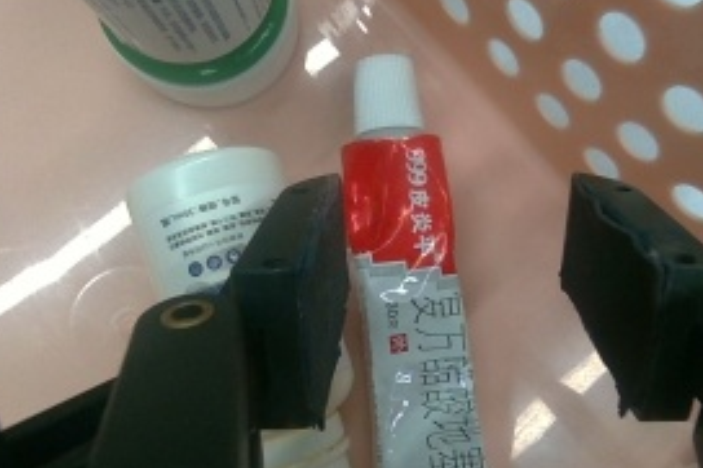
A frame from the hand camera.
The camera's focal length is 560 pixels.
### If this picture were projected onto a translucent screen, which side would the green-capped white jar be on for someone watching from behind it: right or left?
Right

### If a spotlight sweeping sideways lit the small white bottle at (200, 223) first and then the white screw cap at (388, 94), which way was it moving, right or left?
Right

### Suppose the white screw cap at (388, 94) got nudged directly toward the green-capped white jar. Would it move to the right or left in the image?
Left

### If the two vertical halves of the frame changed places, would the small white bottle at (200, 223) be found to the left of the centre line?
No

